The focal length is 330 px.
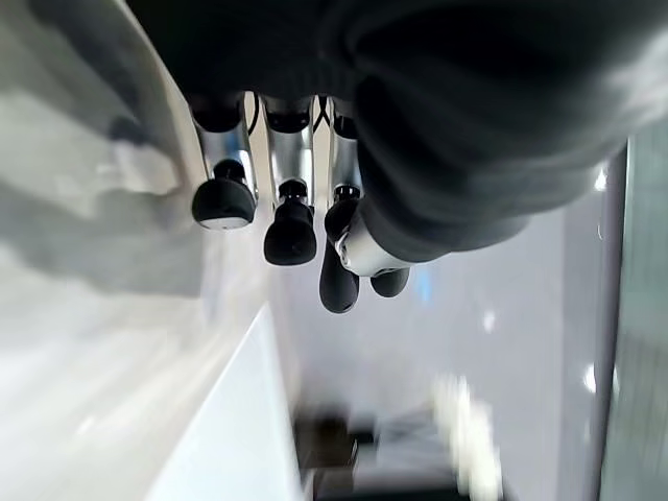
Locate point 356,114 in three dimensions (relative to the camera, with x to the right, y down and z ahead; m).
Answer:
(0.003, -0.031, 0.064)

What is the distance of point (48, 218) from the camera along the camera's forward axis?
0.068 meters

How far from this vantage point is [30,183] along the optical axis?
6.4cm

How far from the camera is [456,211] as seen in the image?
0.220 feet

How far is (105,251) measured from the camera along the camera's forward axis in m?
0.085

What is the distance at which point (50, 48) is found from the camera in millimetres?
68

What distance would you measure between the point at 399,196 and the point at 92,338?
0.080 m

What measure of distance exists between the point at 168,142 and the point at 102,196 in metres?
0.041

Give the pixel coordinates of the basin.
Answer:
[224,416]

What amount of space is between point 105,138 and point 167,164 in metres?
0.030

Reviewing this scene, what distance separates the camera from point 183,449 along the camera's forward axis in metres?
0.116

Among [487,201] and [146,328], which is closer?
[487,201]

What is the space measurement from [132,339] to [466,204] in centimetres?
9.5

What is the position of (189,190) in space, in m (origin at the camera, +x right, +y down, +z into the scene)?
(-0.059, -0.031, 0.129)

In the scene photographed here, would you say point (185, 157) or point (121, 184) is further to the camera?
point (185, 157)

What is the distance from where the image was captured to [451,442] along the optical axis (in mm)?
236

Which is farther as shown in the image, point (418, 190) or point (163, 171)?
point (163, 171)

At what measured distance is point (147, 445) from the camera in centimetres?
9.5
